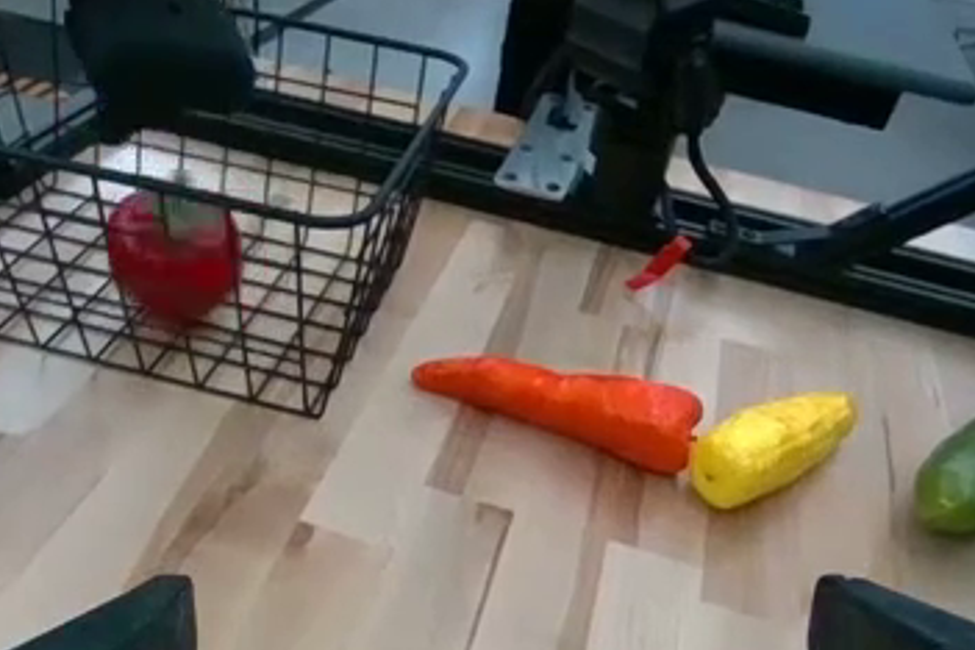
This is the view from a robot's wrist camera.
Which of the yellow corn cob or the orange carrot could be slid right, as the camera sees it, without getting any closer to the other?
The yellow corn cob.
Counting the orange carrot and the yellow corn cob, how many lie further left in the image than the yellow corn cob: none or one?
One.
To tow the tomato seen at (x=170, y=237) further from the centre of the photo, which side of it should the rope be tied to, right or left?
Left.
Suppose a hand presses on the camera-view right side of the tomato seen at (x=170, y=237) and shoves it sideways; will the tomato seen at (x=170, y=237) go toward the gripper or away from the gripper?
Away from the gripper.
